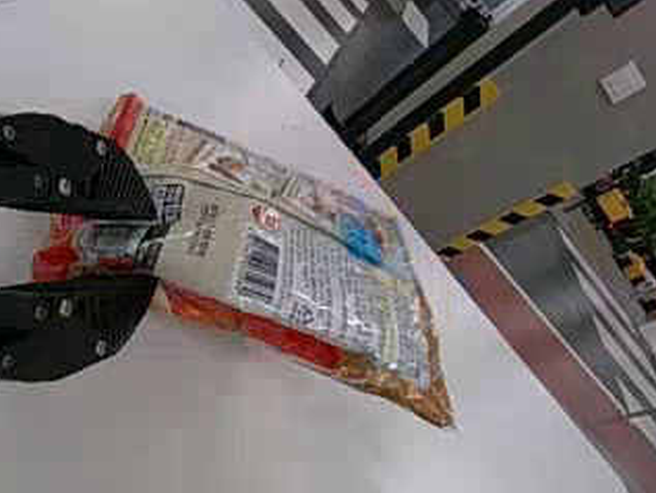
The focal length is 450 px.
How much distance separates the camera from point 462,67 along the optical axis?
225.6cm

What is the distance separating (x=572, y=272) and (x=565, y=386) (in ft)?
9.30

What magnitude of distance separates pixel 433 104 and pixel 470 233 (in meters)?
1.21

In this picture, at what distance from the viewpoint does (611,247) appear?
27.148ft

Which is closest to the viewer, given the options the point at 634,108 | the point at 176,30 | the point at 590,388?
the point at 176,30

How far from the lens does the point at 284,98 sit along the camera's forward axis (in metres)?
0.51

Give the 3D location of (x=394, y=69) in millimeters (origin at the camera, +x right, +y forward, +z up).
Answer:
(614, 4261, 1666)

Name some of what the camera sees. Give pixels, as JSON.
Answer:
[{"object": "bag", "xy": [296, 272]}]

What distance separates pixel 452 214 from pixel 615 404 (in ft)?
10.09

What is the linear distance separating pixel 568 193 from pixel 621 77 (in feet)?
1.76

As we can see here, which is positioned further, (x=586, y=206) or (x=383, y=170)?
(x=586, y=206)

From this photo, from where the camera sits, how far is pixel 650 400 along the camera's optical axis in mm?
5468

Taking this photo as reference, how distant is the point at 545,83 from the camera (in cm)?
194.4

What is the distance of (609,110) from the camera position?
1950 mm

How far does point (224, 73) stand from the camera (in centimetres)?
43.1

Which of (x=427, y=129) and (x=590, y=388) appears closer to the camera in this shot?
(x=427, y=129)

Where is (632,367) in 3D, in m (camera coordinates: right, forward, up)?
(3.629, 5.616, -1.452)

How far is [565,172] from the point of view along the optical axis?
213.4cm
